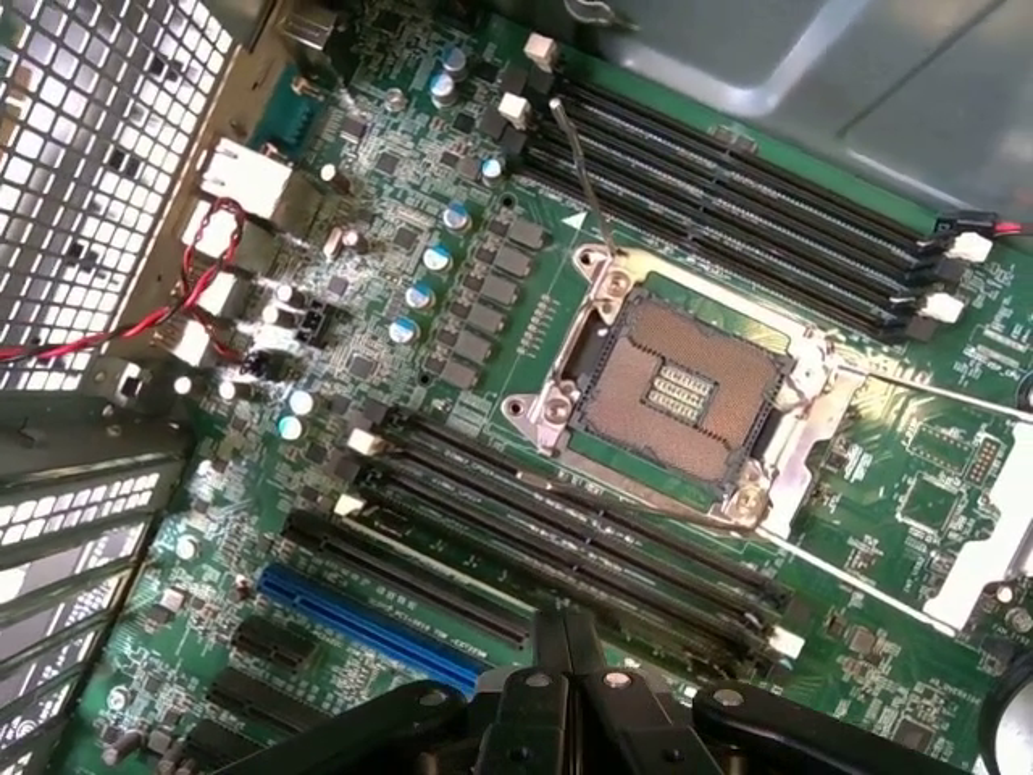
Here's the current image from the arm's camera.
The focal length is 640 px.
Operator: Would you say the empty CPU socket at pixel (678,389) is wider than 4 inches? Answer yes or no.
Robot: No.
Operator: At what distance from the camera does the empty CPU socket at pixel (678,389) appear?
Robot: Roughly 21.3 centimeters.
